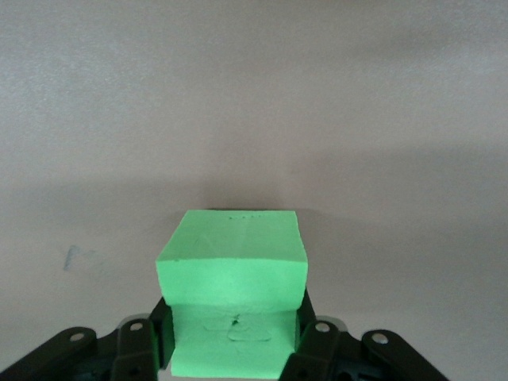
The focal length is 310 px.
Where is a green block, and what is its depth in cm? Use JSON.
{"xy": [232, 267], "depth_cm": 12.2}
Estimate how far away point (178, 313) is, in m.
0.13
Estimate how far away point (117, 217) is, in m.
0.19
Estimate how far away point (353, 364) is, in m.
0.10
